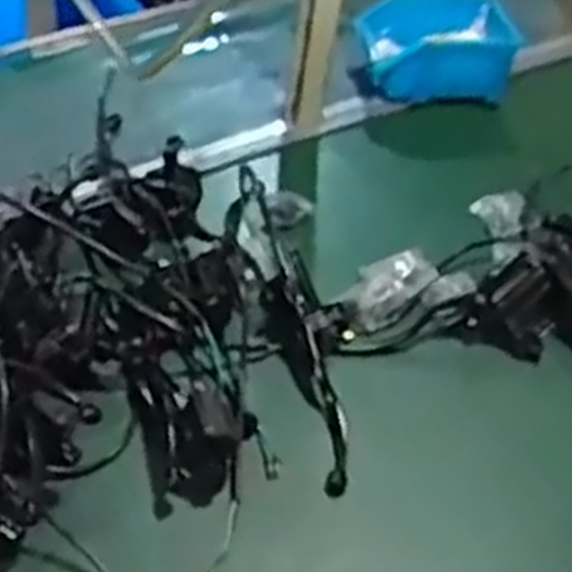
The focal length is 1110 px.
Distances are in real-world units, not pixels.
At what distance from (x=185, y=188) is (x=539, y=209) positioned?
37.6 cm

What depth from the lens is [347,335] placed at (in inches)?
42.84

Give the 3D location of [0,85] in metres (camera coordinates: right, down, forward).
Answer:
(-0.339, -0.239, 1.304)

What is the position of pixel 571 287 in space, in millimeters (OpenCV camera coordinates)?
(277, 2, 1105)

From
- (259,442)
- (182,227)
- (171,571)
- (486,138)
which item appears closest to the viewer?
(171,571)

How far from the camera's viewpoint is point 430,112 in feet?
4.59

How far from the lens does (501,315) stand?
1081 millimetres

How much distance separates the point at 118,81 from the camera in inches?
51.73

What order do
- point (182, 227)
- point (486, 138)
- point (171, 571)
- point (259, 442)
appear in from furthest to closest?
point (486, 138) → point (182, 227) → point (259, 442) → point (171, 571)

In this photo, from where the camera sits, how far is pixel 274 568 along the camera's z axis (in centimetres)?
91.0

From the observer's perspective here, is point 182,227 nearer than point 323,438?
No

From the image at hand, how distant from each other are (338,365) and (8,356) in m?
0.31

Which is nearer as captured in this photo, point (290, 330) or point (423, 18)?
point (290, 330)

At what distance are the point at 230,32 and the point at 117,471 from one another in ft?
2.45

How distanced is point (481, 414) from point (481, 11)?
613 mm

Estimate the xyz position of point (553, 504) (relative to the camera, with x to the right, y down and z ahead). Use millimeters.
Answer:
(249, 204, 1050)

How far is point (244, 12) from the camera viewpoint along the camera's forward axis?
148.3 centimetres

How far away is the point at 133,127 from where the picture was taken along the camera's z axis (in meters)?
1.29

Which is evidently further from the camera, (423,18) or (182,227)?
(423,18)

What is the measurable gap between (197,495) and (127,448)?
0.274ft

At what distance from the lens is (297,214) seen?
1.20 meters

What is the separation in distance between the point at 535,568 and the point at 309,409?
252mm

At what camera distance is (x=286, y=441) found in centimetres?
97.8
